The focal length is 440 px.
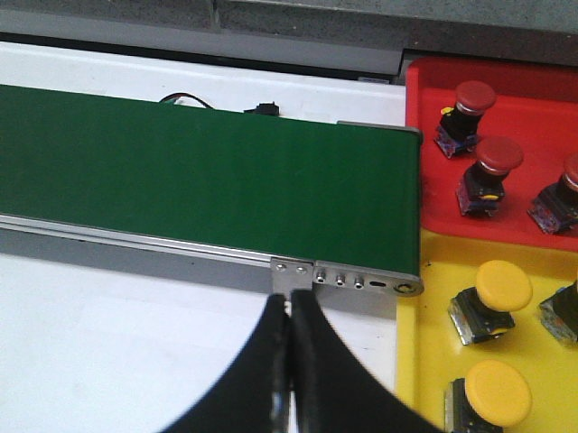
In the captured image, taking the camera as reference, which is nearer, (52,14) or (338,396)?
(338,396)

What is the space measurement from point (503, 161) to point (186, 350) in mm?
302

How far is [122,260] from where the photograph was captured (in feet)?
1.35

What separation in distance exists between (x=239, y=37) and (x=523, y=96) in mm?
346

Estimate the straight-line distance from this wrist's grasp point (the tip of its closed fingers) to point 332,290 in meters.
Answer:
0.28

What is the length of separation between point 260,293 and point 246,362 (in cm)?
31.4

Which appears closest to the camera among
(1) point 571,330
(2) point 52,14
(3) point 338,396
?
(3) point 338,396

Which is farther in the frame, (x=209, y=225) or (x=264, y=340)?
(x=209, y=225)

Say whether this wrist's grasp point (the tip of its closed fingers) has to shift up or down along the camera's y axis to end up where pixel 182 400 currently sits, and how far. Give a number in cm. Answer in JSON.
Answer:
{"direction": "down", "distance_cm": 11.5}

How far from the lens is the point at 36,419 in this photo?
33.1cm

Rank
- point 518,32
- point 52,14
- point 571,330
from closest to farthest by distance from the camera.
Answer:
point 571,330
point 518,32
point 52,14

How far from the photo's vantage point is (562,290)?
13.63 inches

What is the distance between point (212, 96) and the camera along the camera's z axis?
1.789 feet

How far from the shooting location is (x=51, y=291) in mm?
393

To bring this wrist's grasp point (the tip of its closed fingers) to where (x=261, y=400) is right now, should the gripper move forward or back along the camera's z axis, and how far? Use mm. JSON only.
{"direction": "back", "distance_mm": 49}

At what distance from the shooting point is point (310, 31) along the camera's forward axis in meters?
0.51

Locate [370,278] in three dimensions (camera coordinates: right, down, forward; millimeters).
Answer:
(61, 53, 324)

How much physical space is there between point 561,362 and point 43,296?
0.43m

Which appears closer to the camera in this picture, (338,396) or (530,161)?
(338,396)

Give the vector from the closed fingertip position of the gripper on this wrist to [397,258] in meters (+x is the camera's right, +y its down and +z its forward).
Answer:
(0.079, 0.007, 0.210)

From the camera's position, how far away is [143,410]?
1.097ft

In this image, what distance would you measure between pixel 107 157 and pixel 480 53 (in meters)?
0.40

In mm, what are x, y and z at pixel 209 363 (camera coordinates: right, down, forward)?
(-60, 125, 354)

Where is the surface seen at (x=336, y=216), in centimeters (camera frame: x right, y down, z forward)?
(4.0, 0.8, 35.1)

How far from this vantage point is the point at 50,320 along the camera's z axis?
0.38 meters

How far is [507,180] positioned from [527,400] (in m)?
0.25

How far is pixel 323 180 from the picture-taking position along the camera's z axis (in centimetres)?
37.2
